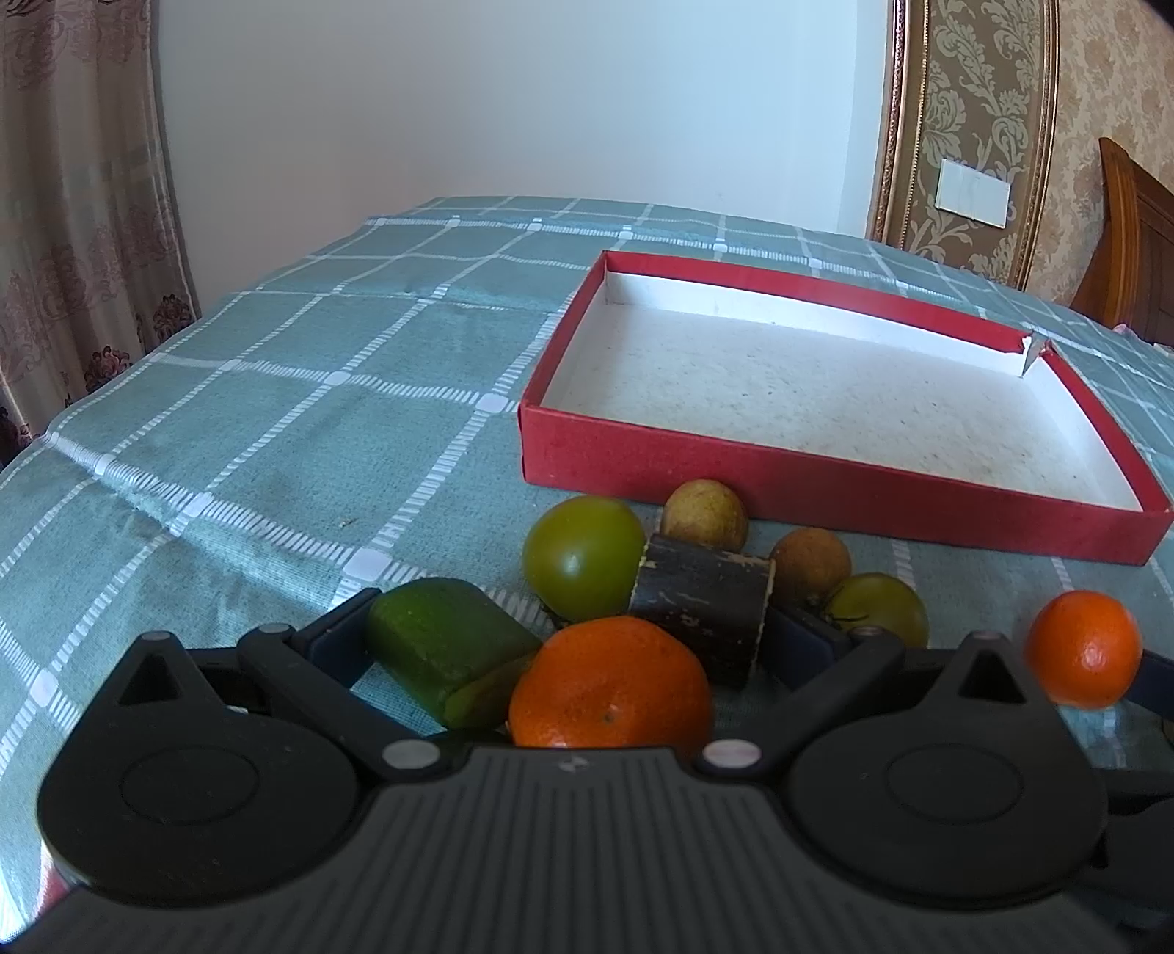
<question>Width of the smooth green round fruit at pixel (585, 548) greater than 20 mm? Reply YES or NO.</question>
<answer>YES</answer>
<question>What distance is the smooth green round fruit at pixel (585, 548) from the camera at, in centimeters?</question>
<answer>14 cm</answer>
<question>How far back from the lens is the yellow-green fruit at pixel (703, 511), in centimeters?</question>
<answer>16 cm</answer>
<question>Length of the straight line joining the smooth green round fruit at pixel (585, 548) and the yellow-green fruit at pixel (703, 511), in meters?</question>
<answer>0.04 m</answer>
